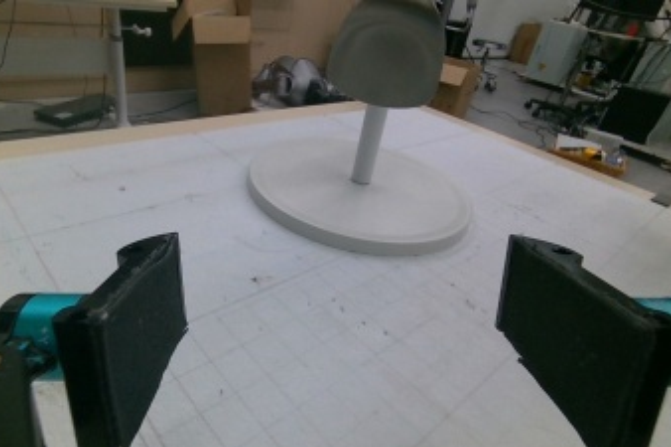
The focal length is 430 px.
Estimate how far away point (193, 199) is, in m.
0.363
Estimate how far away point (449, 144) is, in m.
0.581
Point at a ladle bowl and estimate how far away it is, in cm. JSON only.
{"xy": [386, 48], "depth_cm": 32.2}
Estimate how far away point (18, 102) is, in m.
2.294
